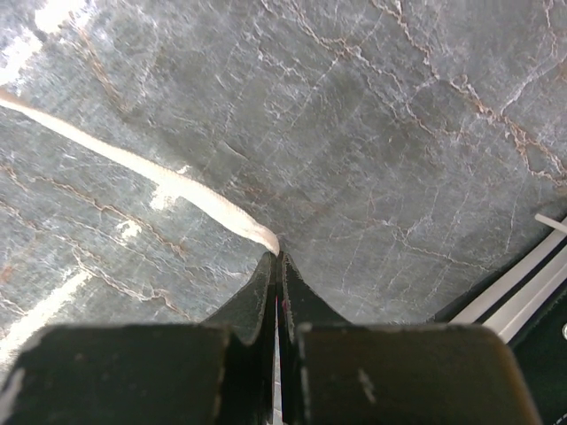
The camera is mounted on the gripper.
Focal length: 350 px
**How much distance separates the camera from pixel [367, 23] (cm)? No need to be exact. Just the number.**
12

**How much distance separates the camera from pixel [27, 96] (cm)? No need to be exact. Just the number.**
12

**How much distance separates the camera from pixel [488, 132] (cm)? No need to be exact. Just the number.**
14

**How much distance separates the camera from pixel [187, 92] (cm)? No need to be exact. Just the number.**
12

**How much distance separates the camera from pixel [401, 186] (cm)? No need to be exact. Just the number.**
15

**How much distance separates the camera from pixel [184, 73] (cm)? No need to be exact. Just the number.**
12

